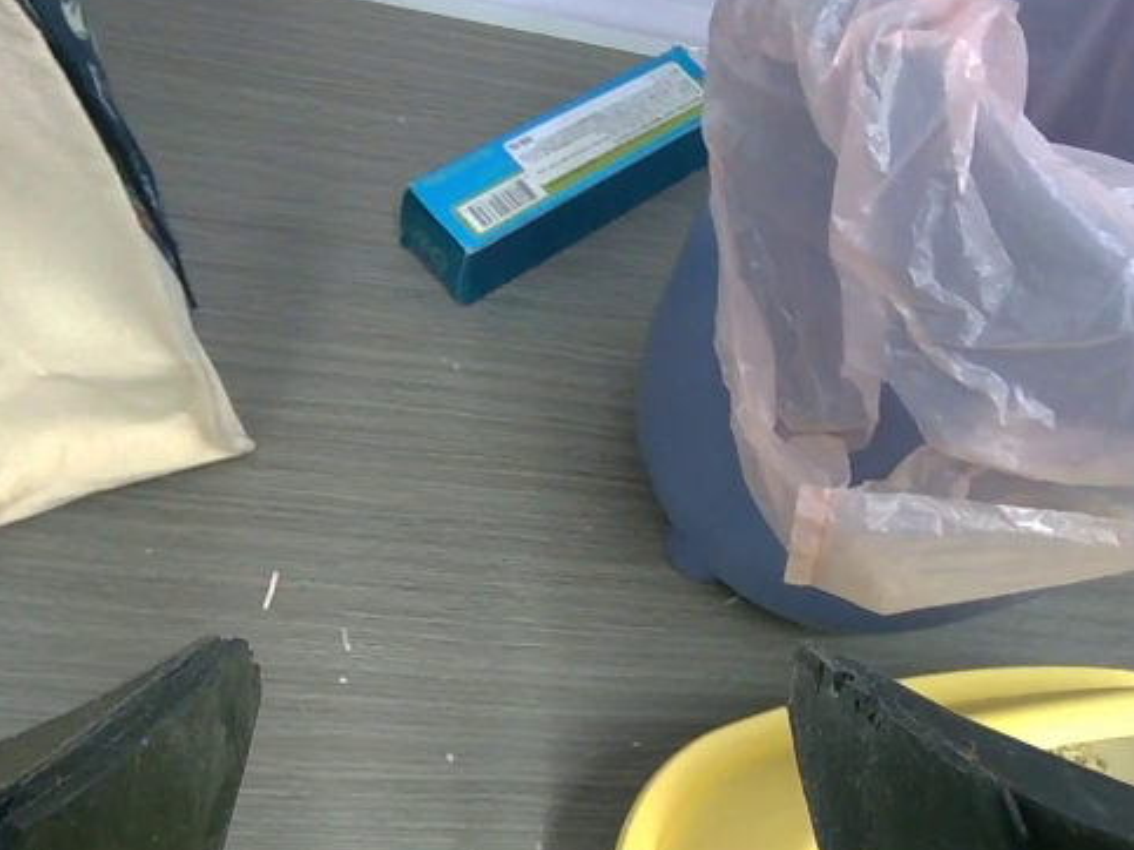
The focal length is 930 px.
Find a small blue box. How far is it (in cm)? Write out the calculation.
Location: (536, 189)
Opposite edges: (533, 120), (590, 230)
Size in pixels = √((590 - 533)² + (230 - 120)²) = 124 px
Real size ≈ 6.0 cm
Distance from the camera = focal length · real size / size in pixels = 930 · 6.0 / 124 = 45.0 cm
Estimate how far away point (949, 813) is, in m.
0.094
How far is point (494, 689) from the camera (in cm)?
39.9
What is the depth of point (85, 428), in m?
0.379
